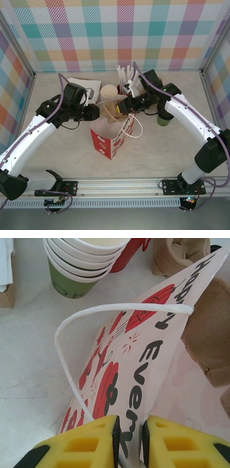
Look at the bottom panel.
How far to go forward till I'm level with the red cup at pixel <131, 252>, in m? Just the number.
0.302

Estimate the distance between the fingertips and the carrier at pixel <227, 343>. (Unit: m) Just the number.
0.084

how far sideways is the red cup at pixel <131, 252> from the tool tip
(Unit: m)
0.003 to the right

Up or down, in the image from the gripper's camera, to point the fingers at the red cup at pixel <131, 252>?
up

